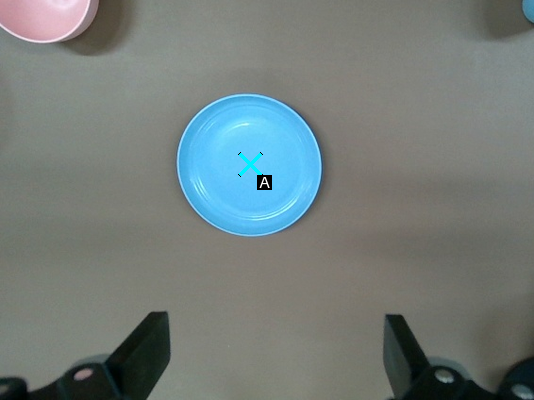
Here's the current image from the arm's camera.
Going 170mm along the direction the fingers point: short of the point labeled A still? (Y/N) Y.
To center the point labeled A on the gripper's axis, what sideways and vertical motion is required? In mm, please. 62 to the left, 54 up
